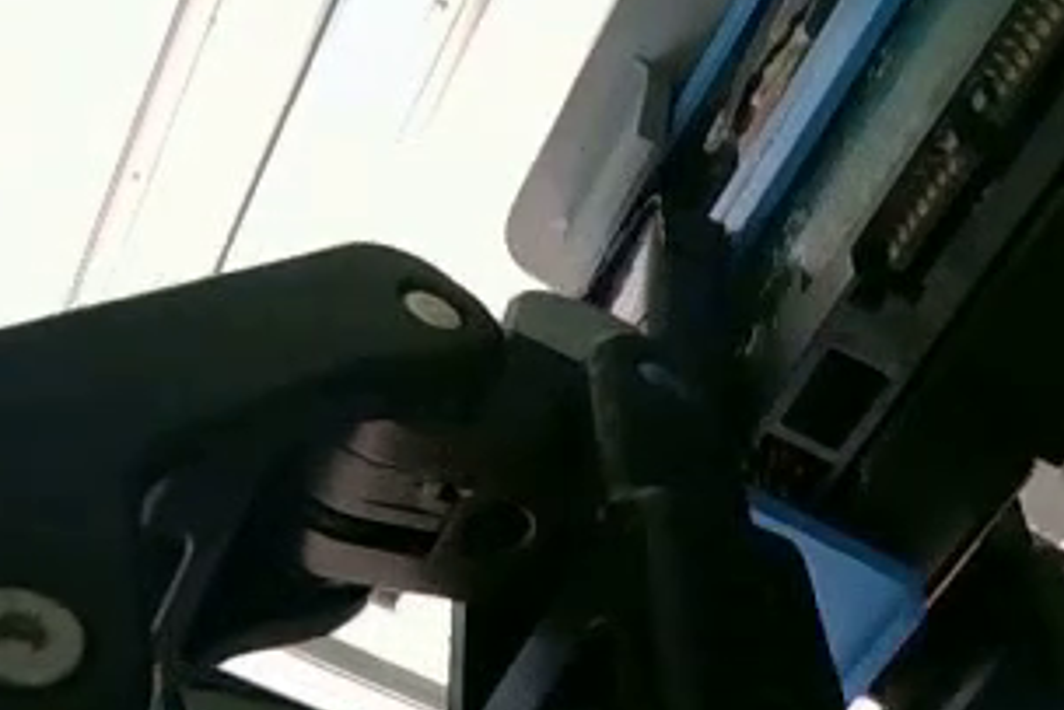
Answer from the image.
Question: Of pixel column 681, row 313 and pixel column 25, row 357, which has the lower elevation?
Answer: pixel column 681, row 313

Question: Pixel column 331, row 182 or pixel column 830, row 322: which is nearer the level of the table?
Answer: pixel column 331, row 182

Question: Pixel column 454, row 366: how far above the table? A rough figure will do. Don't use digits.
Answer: sixteen centimetres

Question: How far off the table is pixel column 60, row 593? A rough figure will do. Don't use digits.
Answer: nineteen centimetres

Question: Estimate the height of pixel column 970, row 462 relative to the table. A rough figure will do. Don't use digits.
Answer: fifteen centimetres

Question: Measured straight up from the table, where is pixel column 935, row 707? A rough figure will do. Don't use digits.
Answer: fifteen centimetres

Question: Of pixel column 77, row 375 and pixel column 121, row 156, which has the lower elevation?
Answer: pixel column 121, row 156

